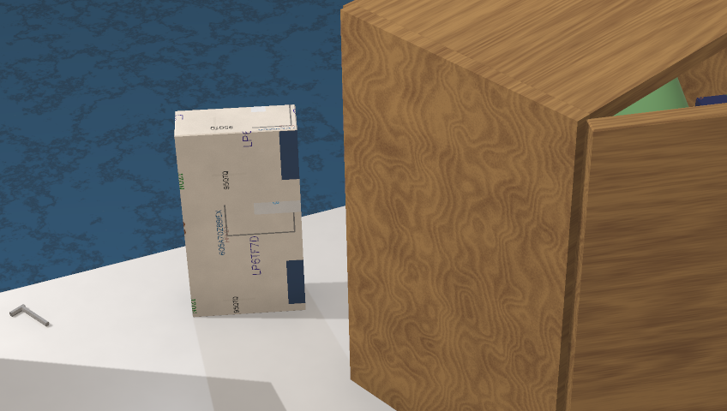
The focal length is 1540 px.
- how far the hex key at <29, 313> from the box at <241, 209>
In metres, please. Digits only.
= 0.21
- Tell me the distance between the camera and the box at <241, 209>. In metres, please. Digits only.
= 1.23
- From where this photo was taken, how far away is the spot at <619, 19>? In metres, please. Digits only.
= 1.02
- Measured from the camera, is the spot at <466, 311> farther than the hex key at <29, 313>?
= No
- Relative to the camera, is the spot at <211, 142> nearer than the spot at <700, 289>?
= No
- From this vantage point, how far off is the spot at <344, 280>? In metres, please. Digits only.
= 1.33
- 1.5 m — is the spot at <291, 58> closer than that to the camera?
= No
- Measure the straight-line distance from the spot at <619, 19> to the spot at <700, 289>. In metres, please. Digits only.
= 0.19
